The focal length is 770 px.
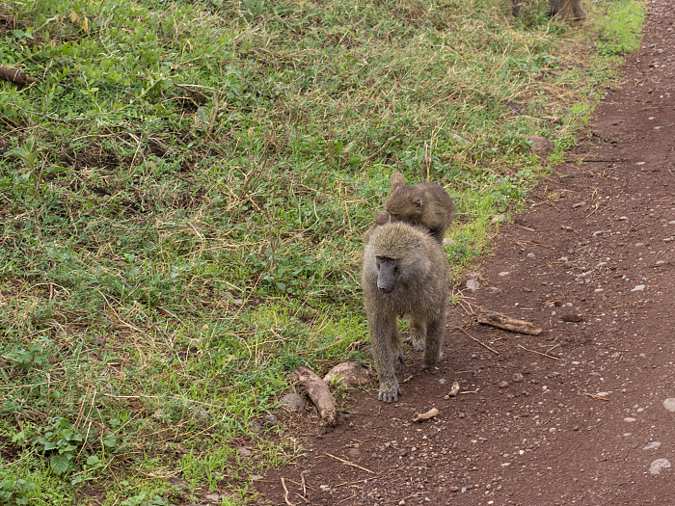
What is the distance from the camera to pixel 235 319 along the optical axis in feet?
16.9

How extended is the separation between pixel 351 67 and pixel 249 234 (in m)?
3.21

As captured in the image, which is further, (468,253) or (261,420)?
(468,253)

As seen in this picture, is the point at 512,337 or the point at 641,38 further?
the point at 641,38

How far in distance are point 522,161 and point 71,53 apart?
14.7 feet

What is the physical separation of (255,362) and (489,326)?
1.78 meters

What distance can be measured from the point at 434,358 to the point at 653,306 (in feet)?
5.30

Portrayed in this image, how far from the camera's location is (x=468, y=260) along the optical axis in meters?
6.35

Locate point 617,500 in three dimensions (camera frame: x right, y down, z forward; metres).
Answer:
(1.31, 1.16, 3.58)

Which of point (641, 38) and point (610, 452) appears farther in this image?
point (641, 38)

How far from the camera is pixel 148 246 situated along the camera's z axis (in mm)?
5595

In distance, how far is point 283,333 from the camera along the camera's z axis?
510 centimetres

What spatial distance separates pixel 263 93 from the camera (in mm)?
7608

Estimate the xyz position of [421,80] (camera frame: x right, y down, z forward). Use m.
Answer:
(0.93, -1.90, 8.45)

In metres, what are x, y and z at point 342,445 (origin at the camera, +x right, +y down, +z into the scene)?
(0.03, 1.11, 4.39)

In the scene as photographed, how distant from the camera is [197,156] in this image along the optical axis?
21.9 feet

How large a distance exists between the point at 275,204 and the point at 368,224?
31.5 inches

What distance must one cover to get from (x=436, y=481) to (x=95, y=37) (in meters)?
5.38

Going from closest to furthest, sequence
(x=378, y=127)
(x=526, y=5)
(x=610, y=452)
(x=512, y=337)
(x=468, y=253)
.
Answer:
(x=610, y=452) → (x=512, y=337) → (x=468, y=253) → (x=378, y=127) → (x=526, y=5)

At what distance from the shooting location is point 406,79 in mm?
8381

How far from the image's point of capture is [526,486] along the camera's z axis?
153 inches

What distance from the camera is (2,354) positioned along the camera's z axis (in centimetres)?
430

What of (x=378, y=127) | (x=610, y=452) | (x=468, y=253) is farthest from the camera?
(x=378, y=127)
